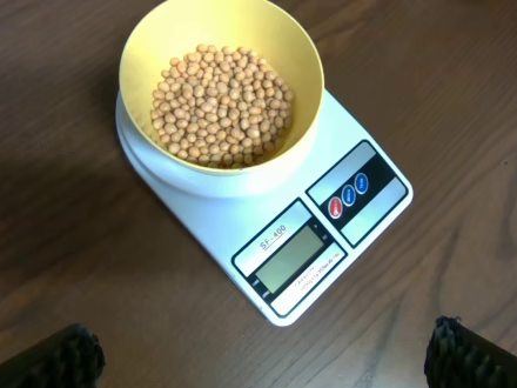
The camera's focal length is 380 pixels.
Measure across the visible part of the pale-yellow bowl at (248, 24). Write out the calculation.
Actual size ~ 11.9 cm
Edge pixels: (120, 87), (323, 87)
Apparent size = 323 - 120 = 203 px
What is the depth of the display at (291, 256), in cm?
27.3
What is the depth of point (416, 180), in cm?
31.9
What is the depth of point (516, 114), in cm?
35.2
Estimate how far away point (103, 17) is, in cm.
31.4
